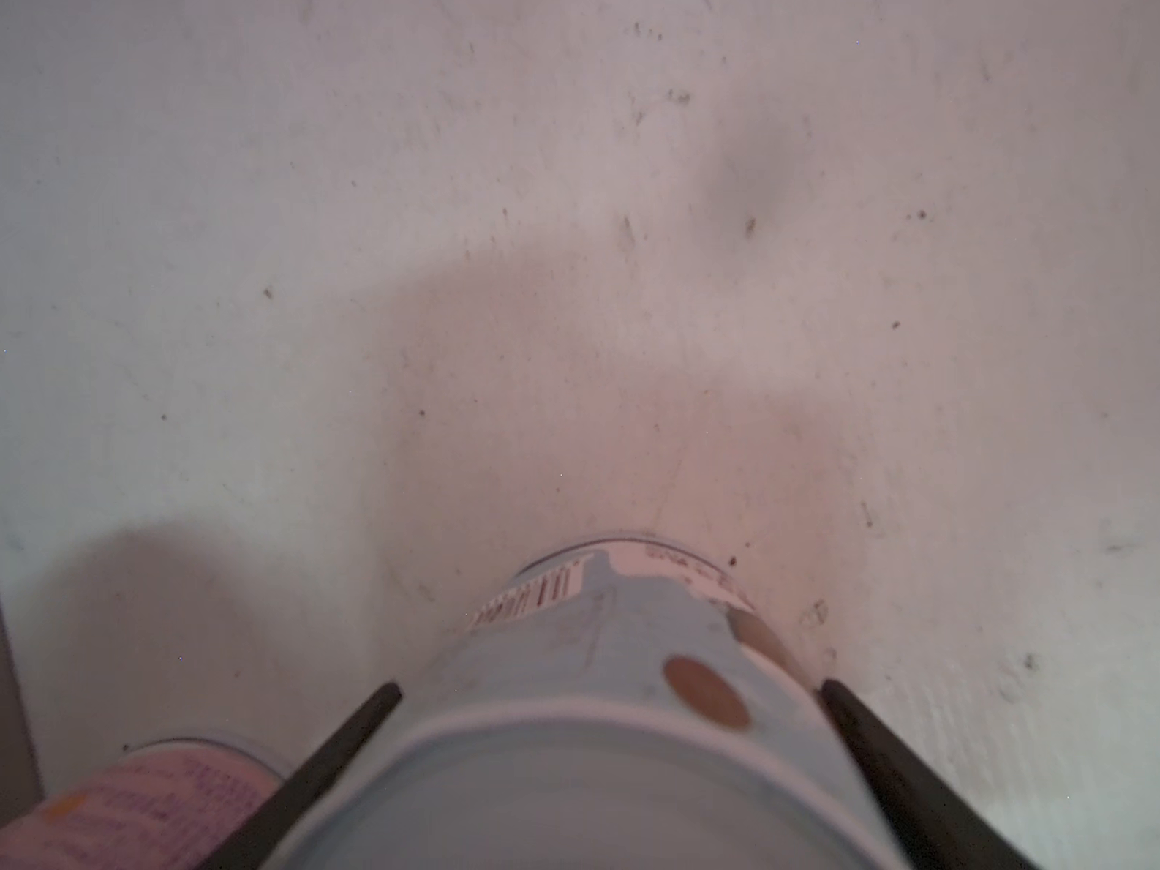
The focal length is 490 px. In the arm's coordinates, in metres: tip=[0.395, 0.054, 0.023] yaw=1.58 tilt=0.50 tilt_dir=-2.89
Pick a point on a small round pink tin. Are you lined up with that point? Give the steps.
Small round pink tin: pixel (126, 814)
Going straight down, the gripper lands at: (602, 681)
Offset right in the picture ≈ -0.087 m
Offset up in the picture ≈ -0.017 m
Picture right, in the arm's axes = (cos(yaw), sin(yaw)) = (cos(1.58), sin(1.58)) = (-0.009, 1.000)
Picture up, in the arm's axes = (-sin(yaw), cos(yaw)) = (-1.000, -0.009)
Move = offset right * picture right + offset up * picture up = -0.087 * (-0.009, 1.000) + (-0.017) * (-1.000, -0.009) = (0.018, -0.087) m
Target = tip + move = (0.395, 0.054) + (0.018, -0.087) = (0.413, -0.033) m
Length of the move = sqrt(0.018^2 + (-0.087)^2) = 0.089 m
Lined up (within 0.02 m)? 0.089 >= 0.02, so no
